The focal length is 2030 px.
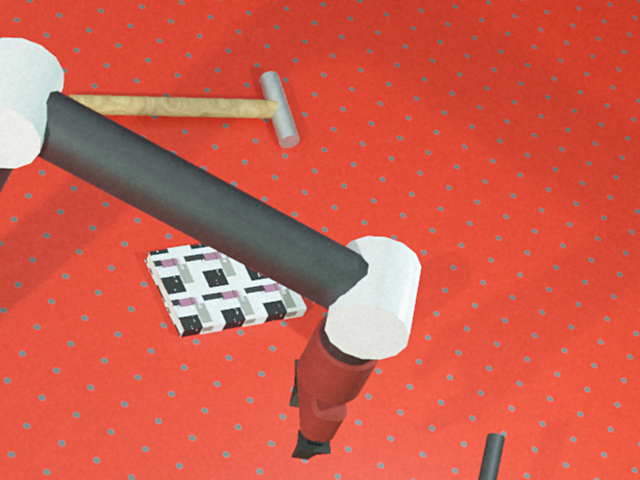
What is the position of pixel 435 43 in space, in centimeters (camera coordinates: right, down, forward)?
(16.5, -28.1, 290.5)

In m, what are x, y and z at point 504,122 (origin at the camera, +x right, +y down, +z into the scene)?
(0.259, -0.165, 2.855)

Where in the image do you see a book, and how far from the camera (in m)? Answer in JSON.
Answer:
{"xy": [217, 291], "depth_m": 2.463}

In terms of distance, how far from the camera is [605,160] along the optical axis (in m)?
2.882

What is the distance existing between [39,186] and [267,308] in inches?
12.47

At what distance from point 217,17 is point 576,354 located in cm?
67.1

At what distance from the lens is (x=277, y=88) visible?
269.8cm

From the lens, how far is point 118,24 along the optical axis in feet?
8.869

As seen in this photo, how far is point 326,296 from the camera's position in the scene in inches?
75.31

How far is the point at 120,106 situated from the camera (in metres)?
2.584

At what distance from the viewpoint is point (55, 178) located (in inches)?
98.53

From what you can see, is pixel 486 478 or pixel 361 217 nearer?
pixel 486 478

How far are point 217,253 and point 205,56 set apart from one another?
34.7 cm

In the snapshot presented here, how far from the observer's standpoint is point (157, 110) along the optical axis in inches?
102.65

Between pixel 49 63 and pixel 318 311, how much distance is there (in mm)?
771

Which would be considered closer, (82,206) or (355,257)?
(355,257)

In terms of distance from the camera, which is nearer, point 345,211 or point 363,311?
point 363,311

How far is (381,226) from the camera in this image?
8.690ft
